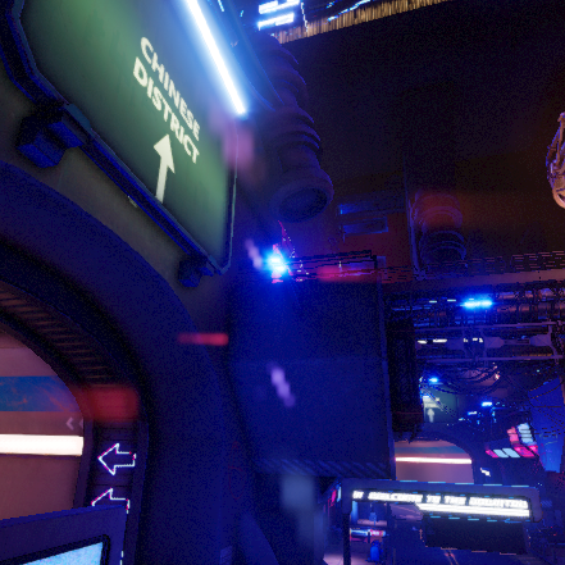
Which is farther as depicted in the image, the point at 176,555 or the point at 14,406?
the point at 14,406

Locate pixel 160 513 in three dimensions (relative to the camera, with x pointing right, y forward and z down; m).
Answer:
(-3.79, 12.09, 7.18)

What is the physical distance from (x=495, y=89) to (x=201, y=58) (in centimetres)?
7760

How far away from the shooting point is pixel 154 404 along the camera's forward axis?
1306 centimetres

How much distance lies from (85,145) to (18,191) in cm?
133

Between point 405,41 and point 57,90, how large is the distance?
78225 millimetres

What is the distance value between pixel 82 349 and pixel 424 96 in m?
76.5

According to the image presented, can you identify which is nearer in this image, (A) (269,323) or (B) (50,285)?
(B) (50,285)

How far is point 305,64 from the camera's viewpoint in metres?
75.4

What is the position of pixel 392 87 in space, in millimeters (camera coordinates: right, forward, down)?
(18685, 73767, -33041)

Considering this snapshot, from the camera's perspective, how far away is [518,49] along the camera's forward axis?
223 ft

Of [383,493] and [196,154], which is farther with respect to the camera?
[383,493]

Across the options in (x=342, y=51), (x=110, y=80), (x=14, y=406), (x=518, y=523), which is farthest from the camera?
(x=342, y=51)

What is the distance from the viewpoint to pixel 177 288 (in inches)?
413

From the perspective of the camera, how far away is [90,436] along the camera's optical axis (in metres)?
13.3

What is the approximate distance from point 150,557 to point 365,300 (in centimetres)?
1021

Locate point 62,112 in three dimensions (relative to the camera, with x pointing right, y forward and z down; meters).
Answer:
(-3.26, 6.11, -2.49)

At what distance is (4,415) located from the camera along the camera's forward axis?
14.5m

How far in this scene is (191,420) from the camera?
1277 cm

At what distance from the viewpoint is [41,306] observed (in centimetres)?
964

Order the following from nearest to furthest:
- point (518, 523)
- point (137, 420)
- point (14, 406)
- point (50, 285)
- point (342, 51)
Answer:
point (50, 285)
point (518, 523)
point (137, 420)
point (14, 406)
point (342, 51)

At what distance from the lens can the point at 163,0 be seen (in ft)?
32.7

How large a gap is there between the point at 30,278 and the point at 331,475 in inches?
449
